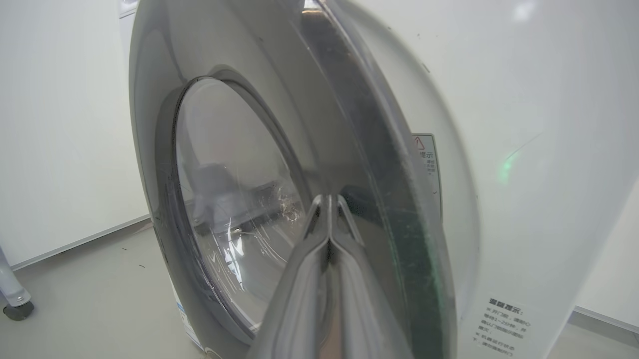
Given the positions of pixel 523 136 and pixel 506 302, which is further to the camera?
pixel 506 302

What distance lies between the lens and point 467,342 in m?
0.169

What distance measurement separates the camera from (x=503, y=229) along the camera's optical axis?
0.454 feet

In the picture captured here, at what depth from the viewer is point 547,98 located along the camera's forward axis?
0.113 metres

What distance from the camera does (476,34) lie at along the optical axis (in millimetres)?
121

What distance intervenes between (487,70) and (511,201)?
0.071 m

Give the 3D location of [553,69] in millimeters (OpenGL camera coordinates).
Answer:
(109, 51, -108)

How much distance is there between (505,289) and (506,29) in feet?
0.478

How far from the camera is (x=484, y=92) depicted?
0.126 metres

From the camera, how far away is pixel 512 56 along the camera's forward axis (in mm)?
116

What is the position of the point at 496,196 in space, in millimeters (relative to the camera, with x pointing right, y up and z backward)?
(100, -10, -136)

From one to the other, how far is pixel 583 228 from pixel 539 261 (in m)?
0.027

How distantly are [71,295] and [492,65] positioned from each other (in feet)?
3.472

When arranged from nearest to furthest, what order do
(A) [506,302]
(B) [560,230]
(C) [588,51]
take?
(C) [588,51] → (B) [560,230] → (A) [506,302]

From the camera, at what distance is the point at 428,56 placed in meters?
0.132

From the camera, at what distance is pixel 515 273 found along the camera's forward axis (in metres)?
0.141

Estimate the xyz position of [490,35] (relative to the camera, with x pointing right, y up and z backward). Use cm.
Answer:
(8.5, 7.2, -11.8)

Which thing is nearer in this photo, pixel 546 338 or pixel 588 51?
pixel 588 51

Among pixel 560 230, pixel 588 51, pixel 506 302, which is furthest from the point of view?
pixel 506 302

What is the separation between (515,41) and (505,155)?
5.6 cm

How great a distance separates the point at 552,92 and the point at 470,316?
5.68 inches

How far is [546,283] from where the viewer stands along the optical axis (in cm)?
13.4

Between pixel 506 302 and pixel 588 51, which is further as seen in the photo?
pixel 506 302
